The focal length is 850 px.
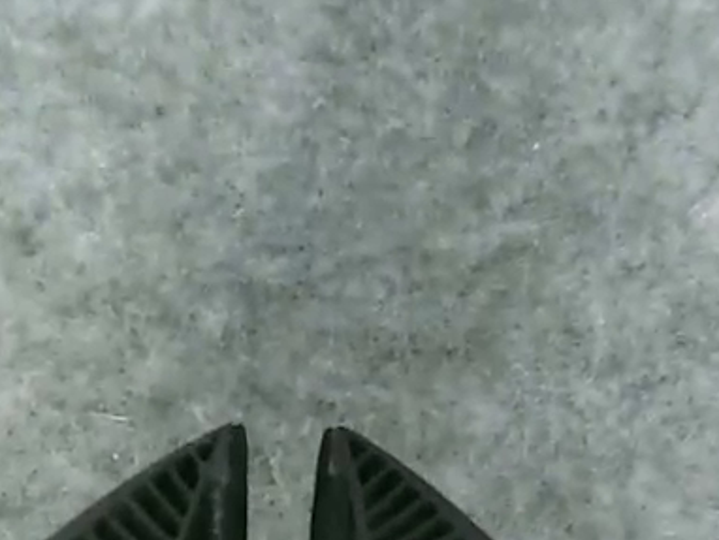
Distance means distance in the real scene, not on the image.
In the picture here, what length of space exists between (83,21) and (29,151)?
2.4 centimetres

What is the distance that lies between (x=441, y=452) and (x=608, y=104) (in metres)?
0.068

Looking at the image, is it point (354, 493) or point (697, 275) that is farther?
point (697, 275)

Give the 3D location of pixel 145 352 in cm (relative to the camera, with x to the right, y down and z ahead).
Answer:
(-3.7, 1.4, 14.4)

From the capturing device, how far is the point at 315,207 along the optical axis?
14.9 cm

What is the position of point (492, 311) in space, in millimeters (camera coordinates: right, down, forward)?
(23, 7, 150)

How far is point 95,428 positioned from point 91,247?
0.103ft

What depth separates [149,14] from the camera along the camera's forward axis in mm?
149

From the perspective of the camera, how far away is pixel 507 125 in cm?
15.3

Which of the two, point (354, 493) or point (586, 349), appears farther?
point (586, 349)

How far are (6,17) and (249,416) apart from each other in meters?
0.081

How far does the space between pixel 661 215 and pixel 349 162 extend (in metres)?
0.056

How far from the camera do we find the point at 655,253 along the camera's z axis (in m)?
0.154

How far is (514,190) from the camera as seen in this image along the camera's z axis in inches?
5.99

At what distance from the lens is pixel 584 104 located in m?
0.155

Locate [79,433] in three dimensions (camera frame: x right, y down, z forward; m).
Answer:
(-0.048, 0.028, 0.142)

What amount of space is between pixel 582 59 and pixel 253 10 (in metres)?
0.059

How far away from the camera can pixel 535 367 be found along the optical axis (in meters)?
0.150

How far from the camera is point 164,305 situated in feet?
0.477

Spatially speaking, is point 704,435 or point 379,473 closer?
point 379,473

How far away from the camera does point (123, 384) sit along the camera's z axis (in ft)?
0.471
